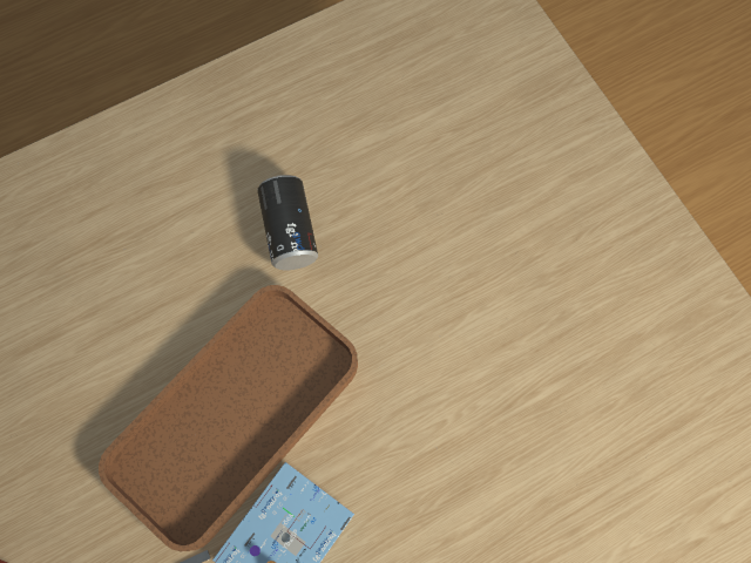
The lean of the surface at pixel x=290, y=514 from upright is 90°.
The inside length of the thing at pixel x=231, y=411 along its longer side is 13.1 in.
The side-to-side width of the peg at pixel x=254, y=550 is 0.5 in.
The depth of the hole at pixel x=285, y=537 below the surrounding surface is 0.3 in.
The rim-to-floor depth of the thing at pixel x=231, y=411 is 1.2 in.
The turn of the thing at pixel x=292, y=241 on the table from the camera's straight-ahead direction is 17°.
